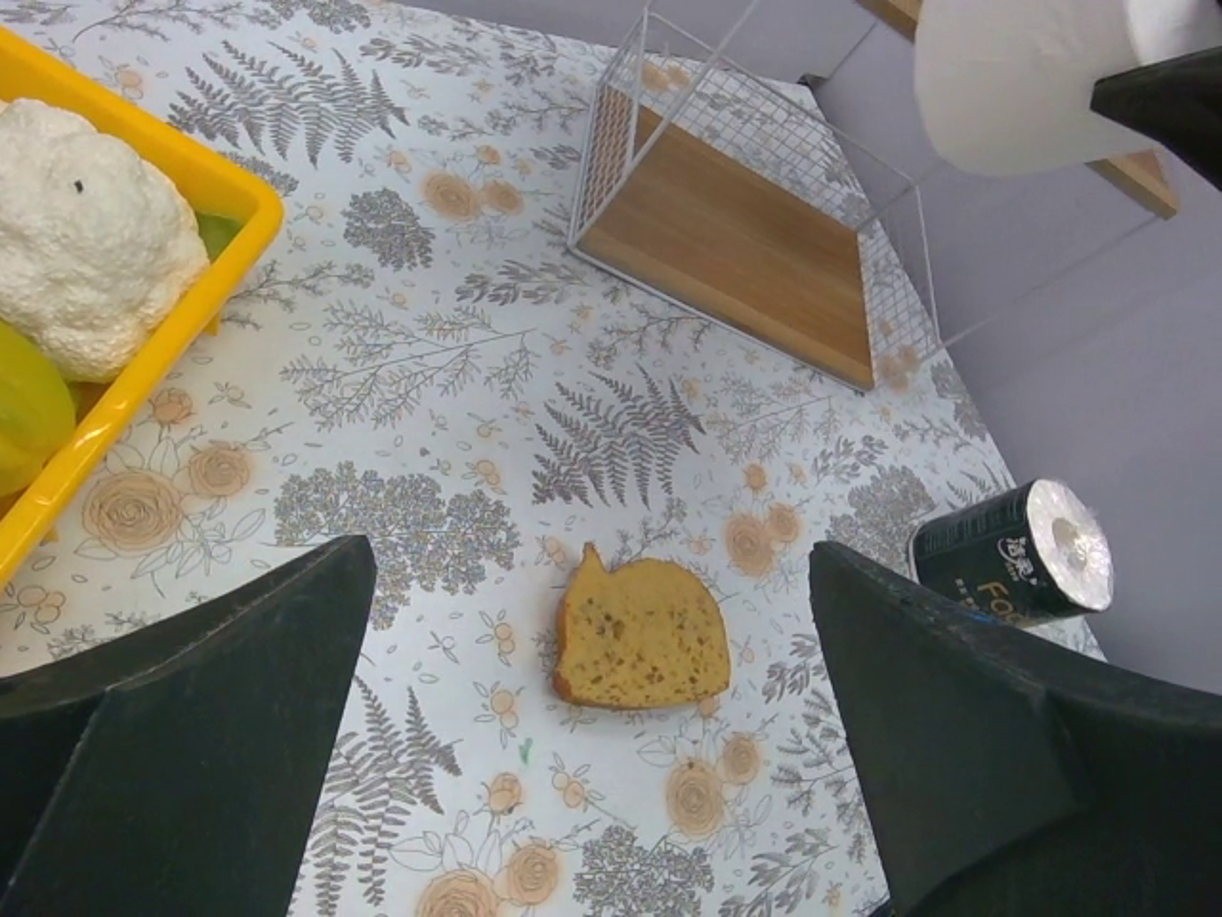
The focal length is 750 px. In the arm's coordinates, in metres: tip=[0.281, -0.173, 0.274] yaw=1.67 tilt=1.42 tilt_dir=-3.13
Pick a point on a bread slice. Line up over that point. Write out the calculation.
Bread slice: pixel (642, 631)
Spot straight below the gripper: (314, 742)
Gap right in the picture ≈ 0.160 m
Gap up in the picture ≈ 0.070 m
Picture right, in the arm's axes = (cos(yaw), sin(yaw)) = (cos(1.67), sin(1.67)) = (-0.099, 0.995)
Picture up, in the arm's axes = (-sin(yaw), cos(yaw)) = (-0.995, -0.099)
Move = gap right * picture right + gap up * picture up = 0.160 * (-0.099, 0.995) + 0.070 * (-0.995, -0.099) = (-0.085, 0.152) m
Goal = tip + move = (0.281, -0.173) + (-0.085, 0.152) = (0.196, -0.021) m
Distance to move = sqrt((-0.085)^2 + 0.152^2) = 0.174 m
Already lined up (within 0.02 m)? 0.174 >= 0.02, so no
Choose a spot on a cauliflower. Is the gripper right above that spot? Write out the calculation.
Cauliflower: pixel (100, 239)
Spot straight below the gripper: (314, 742)
Gap right in the picture ≈ -0.133 m
Gap up in the picture ≈ 0.164 m
Picture right, in the arm's axes = (cos(yaw), sin(yaw)) = (cos(1.67), sin(1.67)) = (-0.099, 0.995)
Picture up, in the arm's axes = (-sin(yaw), cos(yaw)) = (-0.995, -0.099)
Move = gap right * picture right + gap up * picture up = -0.133 * (-0.099, 0.995) + 0.164 * (-0.995, -0.099) = (-0.150, -0.149) m
Goal = tip + move = (0.281, -0.173) + (-0.150, -0.149) = (0.131, -0.322) m
Distance to move = sqrt((-0.150)^2 + (-0.149)^2) = 0.211 m
Lined up (within 0.02 m)? 0.211 >= 0.02, so no
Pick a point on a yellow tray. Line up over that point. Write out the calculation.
Yellow tray: pixel (218, 186)
Spot straight below the gripper: (314, 742)
Gap right in the picture ≈ -0.105 m
Gap up in the picture ≈ 0.239 m
Picture right, in the arm's axes = (cos(yaw), sin(yaw)) = (cos(1.67), sin(1.67)) = (-0.099, 0.995)
Picture up, in the arm's axes = (-sin(yaw), cos(yaw)) = (-0.995, -0.099)
Move = gap right * picture right + gap up * picture up = -0.105 * (-0.099, 0.995) + 0.239 * (-0.995, -0.099) = (-0.227, -0.128) m
Goal = tip + move = (0.281, -0.173) + (-0.227, -0.128) = (0.054, -0.301) m
Distance to move = sqrt((-0.227)^2 + (-0.128)^2) = 0.261 m
Already lined up (within 0.02 m)? 0.261 >= 0.02, so no
